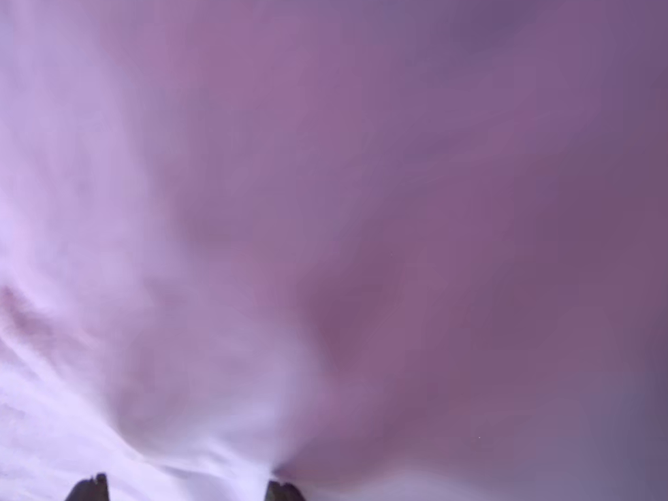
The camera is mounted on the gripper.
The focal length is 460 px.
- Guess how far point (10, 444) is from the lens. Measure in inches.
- 4.7 in
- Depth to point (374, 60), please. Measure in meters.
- 0.066 m
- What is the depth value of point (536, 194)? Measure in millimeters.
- 71 mm
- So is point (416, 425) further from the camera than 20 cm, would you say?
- no
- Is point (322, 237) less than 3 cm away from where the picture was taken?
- no
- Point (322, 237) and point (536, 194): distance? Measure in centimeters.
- 2.9 cm
